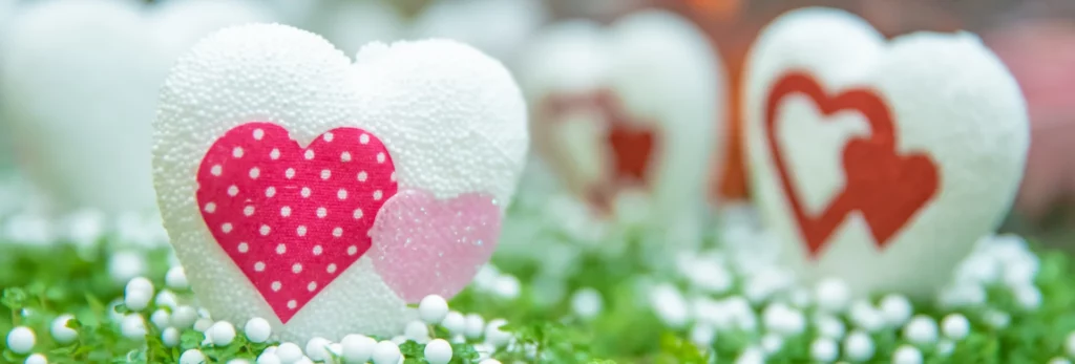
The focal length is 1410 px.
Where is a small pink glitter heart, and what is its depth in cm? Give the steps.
Pixel: (434, 241)
Edges: (373, 262), (500, 219)
Size in pixels = sqrt((500 - 373)^2 + (262 - 219)^2) = 134 px
Physical size: about 2.0 cm
Distance = focal length * physical size / size in pixels = 1410 * 2.0 / 134 = 21.0 cm
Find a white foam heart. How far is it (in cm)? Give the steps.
Pixel: (312, 99)
Edges: (157, 189), (522, 99)
Size in pixels = sqrt((522 - 157)^2 + (189 - 99)^2) = 376 px
Physical size: about 5.6 cm
Distance = focal length * physical size / size in pixels = 1410 * 5.6 / 376 = 21.0 cm
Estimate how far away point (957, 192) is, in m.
0.260
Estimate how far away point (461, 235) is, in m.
0.217
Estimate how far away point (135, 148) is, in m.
0.316
